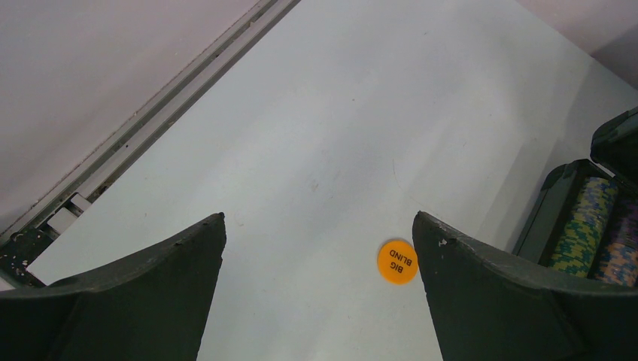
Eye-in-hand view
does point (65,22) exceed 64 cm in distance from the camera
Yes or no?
No.
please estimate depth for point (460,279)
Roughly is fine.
10 cm.
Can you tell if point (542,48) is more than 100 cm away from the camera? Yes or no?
No.
